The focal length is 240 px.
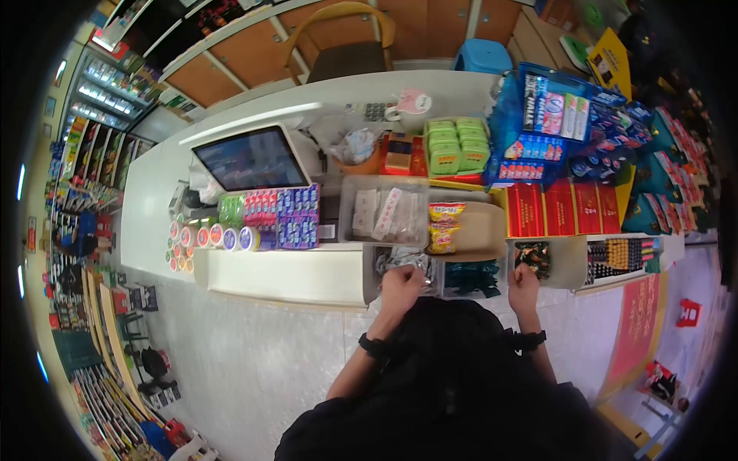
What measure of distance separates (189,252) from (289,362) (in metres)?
1.25

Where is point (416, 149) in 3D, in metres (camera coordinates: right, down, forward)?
(0.088, -0.192, 0.516)

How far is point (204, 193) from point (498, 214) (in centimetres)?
83.5

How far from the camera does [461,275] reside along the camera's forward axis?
0.66 metres

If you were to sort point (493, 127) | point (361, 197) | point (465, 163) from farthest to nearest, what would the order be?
point (361, 197) > point (465, 163) > point (493, 127)

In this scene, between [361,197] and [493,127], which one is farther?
[361,197]

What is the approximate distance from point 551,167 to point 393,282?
442mm

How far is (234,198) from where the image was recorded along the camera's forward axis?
0.58 m

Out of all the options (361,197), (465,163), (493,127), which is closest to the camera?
(493,127)

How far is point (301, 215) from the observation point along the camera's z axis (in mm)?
541

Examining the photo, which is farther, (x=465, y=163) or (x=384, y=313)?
(x=465, y=163)

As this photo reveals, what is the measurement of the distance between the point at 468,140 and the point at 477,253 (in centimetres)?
33.0

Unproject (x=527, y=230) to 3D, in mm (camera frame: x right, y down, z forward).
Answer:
(353, -5, 479)

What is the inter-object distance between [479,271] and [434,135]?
0.43m

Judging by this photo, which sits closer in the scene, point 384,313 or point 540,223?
point 384,313

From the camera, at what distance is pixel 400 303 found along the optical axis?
1.296 feet

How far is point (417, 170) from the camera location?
1.679 feet

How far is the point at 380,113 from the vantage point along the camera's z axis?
0.63m

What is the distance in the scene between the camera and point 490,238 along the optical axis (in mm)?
604

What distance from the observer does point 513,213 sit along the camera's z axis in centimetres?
48.0

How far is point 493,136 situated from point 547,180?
0.662 feet

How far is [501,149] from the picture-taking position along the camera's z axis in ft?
1.24

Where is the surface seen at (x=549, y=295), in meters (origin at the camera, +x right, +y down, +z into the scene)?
(1.217, 0.447, 1.309)
